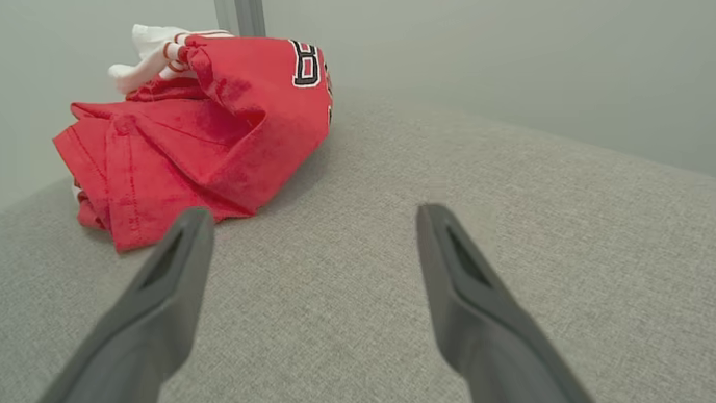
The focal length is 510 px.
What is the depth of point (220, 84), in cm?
34.8
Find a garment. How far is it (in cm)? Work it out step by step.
Pixel: (201, 143)
Edges: (69, 168), (331, 93)
Size in pixels = √((331 − 69)² + (168 − 93)²) = 273 px
Actual size ≈ 20.4 cm
Depth = focal length × actual size / size in pixels = 510 × 20.4 / 273 = 38.1 cm
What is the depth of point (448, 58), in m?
0.809
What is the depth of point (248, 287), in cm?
31.1
